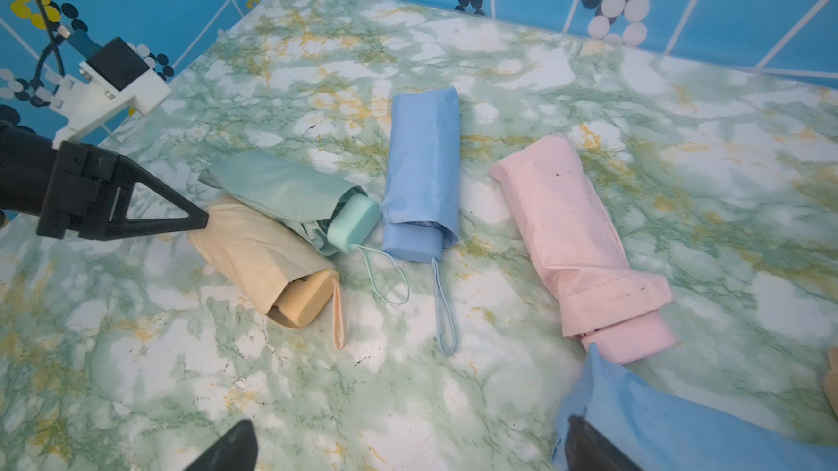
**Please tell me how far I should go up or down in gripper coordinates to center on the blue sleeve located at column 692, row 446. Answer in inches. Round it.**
You'd move 3 inches down.

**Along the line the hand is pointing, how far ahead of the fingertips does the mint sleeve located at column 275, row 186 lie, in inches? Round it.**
Close to 9 inches.

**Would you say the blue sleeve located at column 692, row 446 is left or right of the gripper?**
Pretty sure it's right.

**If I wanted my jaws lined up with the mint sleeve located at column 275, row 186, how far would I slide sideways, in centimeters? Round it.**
12 centimeters to the left or so.

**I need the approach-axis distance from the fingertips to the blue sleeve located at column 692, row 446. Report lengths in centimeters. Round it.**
Around 5 centimeters to go.

